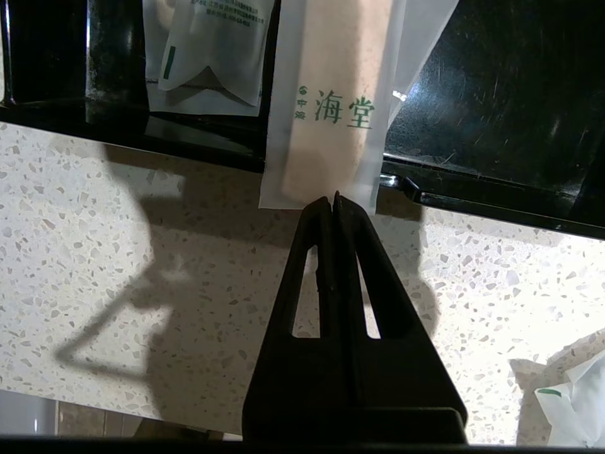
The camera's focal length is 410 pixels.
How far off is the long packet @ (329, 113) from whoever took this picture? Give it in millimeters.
approx. 120 mm

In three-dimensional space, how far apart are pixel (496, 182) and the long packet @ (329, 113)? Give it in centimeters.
approx. 8.2 cm

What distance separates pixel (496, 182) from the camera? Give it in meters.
approx. 0.162 m

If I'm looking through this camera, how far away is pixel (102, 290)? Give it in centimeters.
approx. 18.6 cm

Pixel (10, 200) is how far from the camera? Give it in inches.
approx. 6.9 in

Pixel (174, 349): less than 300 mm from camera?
yes

